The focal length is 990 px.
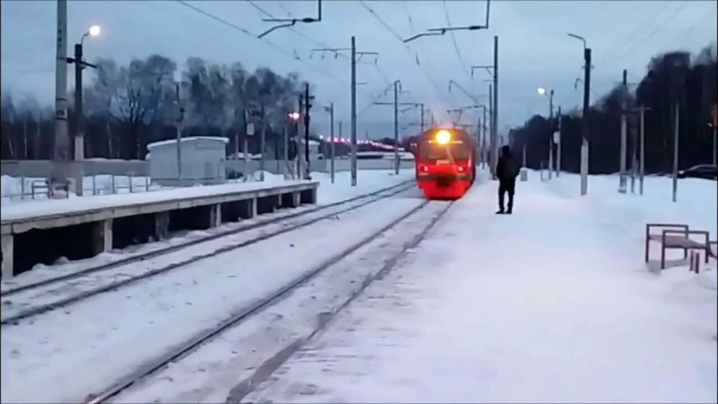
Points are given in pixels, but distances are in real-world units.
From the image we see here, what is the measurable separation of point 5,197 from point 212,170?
47571 millimetres

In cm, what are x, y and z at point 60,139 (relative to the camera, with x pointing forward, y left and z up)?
(1083, 328, 69)

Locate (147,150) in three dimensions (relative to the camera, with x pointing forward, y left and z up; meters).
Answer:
(52.16, 11.21, 2.72)

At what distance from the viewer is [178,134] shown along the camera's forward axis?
1586 inches

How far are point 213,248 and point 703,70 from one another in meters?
12.3

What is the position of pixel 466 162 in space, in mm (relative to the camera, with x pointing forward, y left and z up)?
(36312, -3979, 1457)

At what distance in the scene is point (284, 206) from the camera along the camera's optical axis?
34.2 m

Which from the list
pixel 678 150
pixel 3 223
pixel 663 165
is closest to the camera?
pixel 3 223

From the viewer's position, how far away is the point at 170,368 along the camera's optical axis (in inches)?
309

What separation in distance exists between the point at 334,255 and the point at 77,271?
4507mm

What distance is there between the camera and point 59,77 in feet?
66.4

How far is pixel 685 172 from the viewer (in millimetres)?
28906

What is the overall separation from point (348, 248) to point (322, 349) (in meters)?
9.95

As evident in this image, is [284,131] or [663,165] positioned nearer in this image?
[663,165]

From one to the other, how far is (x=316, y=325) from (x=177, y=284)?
384cm

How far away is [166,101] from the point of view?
3928 centimetres

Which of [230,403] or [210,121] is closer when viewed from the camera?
[230,403]

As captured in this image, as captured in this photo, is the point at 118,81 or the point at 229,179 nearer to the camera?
the point at 118,81

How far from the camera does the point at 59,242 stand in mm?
16906

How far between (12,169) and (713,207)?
11.7ft

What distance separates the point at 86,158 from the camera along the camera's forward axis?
3172 cm

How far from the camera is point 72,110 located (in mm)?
17484

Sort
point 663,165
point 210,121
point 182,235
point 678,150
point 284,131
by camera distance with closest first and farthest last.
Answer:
point 182,235 < point 678,150 < point 663,165 < point 210,121 < point 284,131
